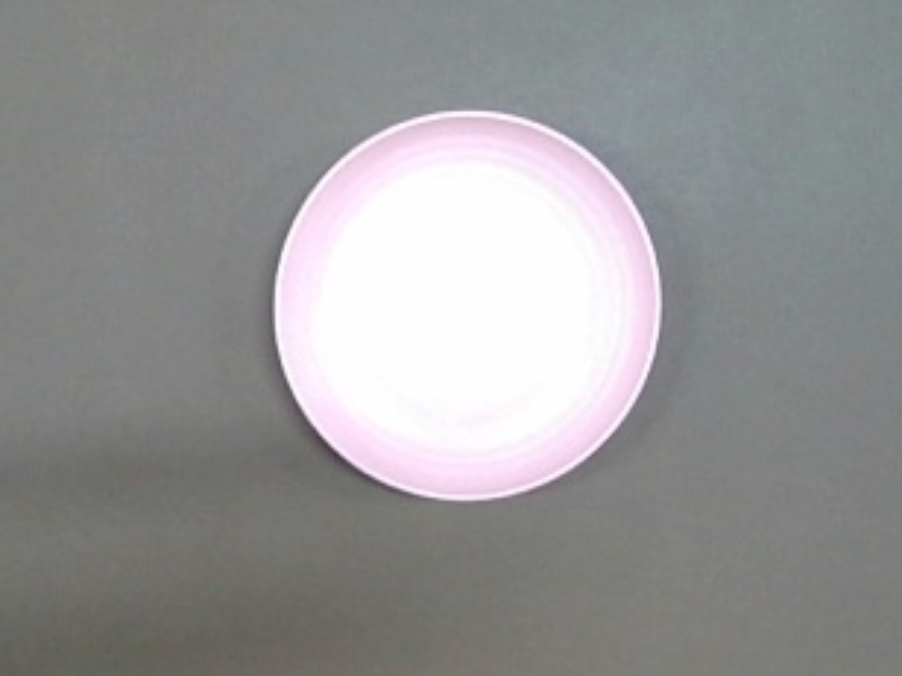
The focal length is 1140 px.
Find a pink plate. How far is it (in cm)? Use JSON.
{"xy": [470, 282], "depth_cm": 58.7}
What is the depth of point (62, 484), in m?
0.620
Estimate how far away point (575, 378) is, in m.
0.591
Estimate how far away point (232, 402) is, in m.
0.610
